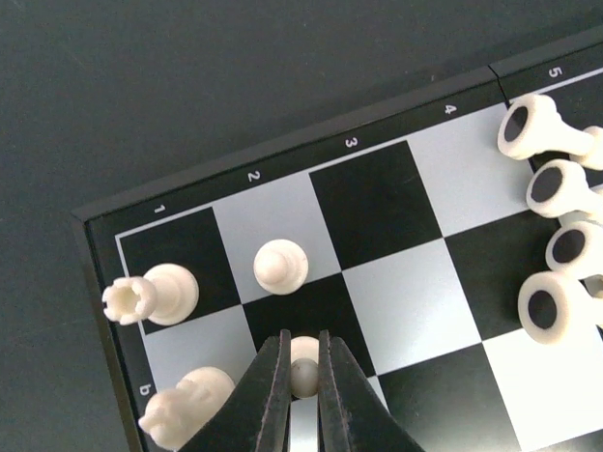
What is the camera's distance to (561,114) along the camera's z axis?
11.1 cm

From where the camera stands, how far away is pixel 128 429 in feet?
0.374

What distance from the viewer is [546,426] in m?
0.103

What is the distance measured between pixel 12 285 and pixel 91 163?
0.053m

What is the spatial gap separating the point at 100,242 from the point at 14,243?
47 millimetres

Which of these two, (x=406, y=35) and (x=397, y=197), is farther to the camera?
(x=406, y=35)

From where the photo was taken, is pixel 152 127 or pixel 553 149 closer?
pixel 553 149

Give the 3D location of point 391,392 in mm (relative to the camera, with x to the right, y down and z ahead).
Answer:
(26, 48, 107)

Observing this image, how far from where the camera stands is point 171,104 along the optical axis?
13.9 cm

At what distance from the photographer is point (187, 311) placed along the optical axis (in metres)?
0.112

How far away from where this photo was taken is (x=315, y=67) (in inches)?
5.31

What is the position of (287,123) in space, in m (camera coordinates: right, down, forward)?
(-0.005, -0.036, 0.134)

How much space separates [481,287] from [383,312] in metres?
0.029

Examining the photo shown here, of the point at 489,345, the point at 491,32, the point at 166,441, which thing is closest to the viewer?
the point at 166,441

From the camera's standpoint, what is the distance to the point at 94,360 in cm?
13.3

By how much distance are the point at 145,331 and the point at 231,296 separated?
29 millimetres

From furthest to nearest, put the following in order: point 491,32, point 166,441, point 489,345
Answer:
point 491,32 > point 489,345 > point 166,441

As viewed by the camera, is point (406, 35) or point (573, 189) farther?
point (406, 35)

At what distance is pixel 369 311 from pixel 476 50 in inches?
3.83

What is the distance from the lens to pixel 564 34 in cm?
12.8

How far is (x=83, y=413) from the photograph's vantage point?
131 mm

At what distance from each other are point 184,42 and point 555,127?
0.412 feet

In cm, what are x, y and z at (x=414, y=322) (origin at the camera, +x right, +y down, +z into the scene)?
(3.2, 2.8, 10.9)
